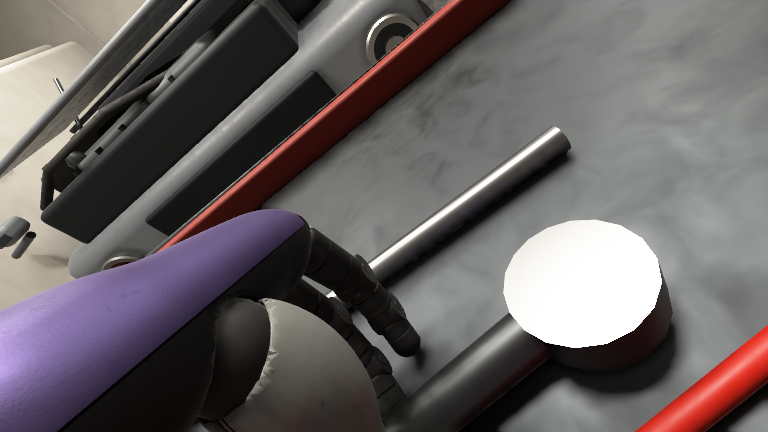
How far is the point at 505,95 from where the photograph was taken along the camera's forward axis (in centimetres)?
45.5

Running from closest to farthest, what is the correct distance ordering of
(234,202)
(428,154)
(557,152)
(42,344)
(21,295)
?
(42,344) → (557,152) → (428,154) → (234,202) → (21,295)

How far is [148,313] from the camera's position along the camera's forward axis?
9.5 centimetres

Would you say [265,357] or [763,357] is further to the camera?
[763,357]

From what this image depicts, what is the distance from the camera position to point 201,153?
2111 mm

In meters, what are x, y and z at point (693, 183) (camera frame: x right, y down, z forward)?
(0.217, -0.023, 0.255)

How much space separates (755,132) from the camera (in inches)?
9.86

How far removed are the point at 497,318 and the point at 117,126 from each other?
260.9 cm

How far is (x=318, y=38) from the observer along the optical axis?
191.6 centimetres

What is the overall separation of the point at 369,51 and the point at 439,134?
159.0 centimetres

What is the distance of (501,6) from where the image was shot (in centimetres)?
60.8

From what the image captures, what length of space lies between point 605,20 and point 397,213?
1.089 feet

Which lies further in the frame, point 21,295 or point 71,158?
point 21,295

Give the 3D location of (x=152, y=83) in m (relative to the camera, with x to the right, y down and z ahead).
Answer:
(-1.323, -0.757, 2.076)

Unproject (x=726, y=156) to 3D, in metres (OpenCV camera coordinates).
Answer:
(0.238, -0.041, 0.252)

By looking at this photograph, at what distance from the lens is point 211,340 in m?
0.107

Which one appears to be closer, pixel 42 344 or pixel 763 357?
pixel 42 344

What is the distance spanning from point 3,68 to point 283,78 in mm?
3545

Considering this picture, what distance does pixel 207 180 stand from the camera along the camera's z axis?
2.125 meters

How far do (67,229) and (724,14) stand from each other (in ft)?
9.817

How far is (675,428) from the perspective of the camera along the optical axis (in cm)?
17.6

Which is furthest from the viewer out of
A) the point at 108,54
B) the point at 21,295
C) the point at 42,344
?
the point at 21,295

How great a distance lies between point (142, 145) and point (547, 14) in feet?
7.314
